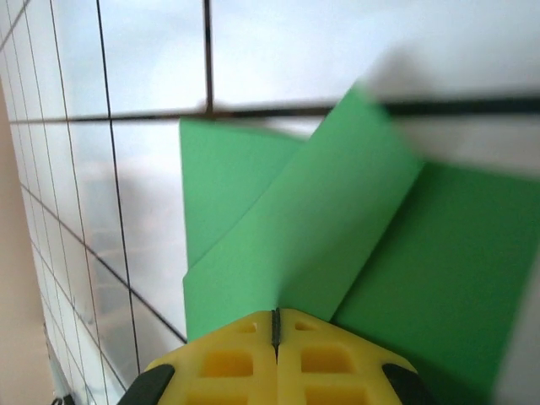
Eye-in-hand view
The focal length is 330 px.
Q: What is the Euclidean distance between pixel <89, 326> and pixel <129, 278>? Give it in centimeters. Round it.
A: 17 cm.
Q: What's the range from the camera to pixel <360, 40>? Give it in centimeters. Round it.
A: 7 cm.
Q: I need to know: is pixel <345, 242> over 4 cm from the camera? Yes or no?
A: Yes.
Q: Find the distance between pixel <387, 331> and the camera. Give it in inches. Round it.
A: 3 in.
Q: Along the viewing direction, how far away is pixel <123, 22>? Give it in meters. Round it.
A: 0.15 m.
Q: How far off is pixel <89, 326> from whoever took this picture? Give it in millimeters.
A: 319 mm.
